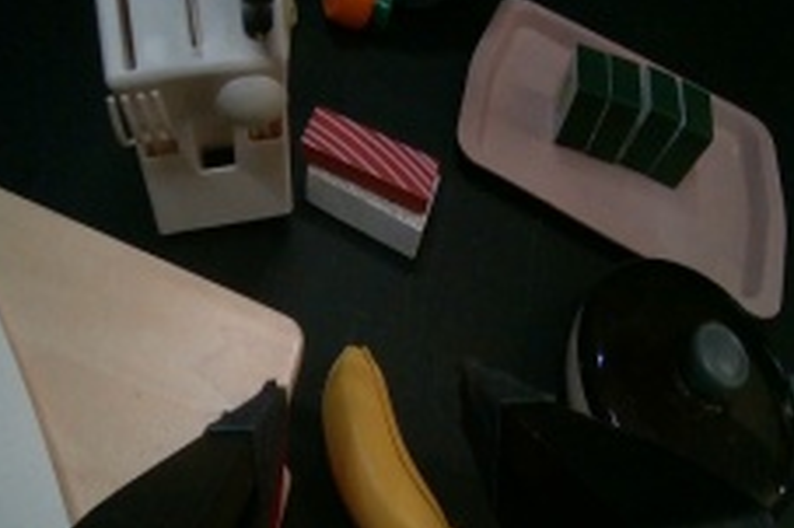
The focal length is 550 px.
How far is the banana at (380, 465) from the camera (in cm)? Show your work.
Physical size ≈ 3.4 cm
Edges: (336, 489), (407, 452)
Size in the image = √((407 - 336)² + (489 - 452)²) = 80 px
Depth = focal length · physical size / size in the image = 550 · 3.4 / 80 = 23.4 cm
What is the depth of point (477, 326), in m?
0.314
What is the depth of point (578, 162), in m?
0.378
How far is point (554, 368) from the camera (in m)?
0.310
